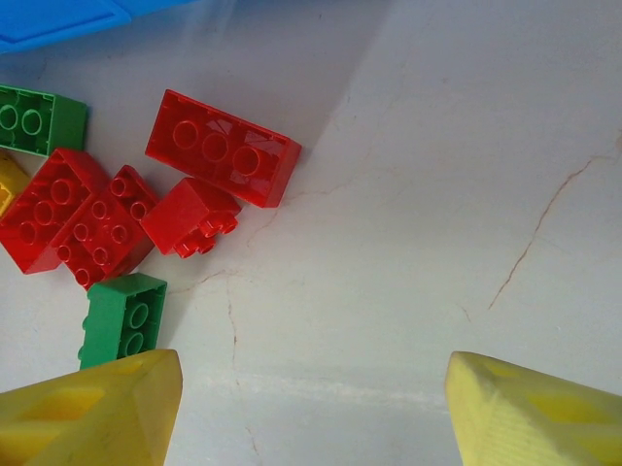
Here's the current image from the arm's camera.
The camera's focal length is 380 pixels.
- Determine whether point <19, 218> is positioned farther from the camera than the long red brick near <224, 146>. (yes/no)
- yes
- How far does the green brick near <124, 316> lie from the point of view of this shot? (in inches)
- 7.2in
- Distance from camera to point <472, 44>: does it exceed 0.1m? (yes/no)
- yes
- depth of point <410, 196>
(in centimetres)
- 16.8cm
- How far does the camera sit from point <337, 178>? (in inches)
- 6.9in
